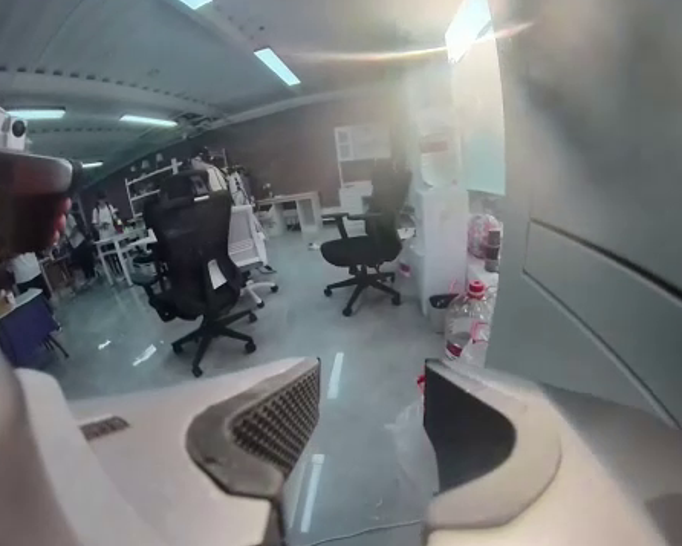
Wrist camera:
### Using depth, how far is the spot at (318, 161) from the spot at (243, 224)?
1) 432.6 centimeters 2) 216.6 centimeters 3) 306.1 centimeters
3)

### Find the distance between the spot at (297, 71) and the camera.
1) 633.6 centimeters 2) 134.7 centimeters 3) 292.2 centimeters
3)

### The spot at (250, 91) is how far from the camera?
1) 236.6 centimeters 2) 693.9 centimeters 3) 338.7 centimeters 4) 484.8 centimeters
3)

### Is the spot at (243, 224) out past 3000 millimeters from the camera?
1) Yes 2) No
2)

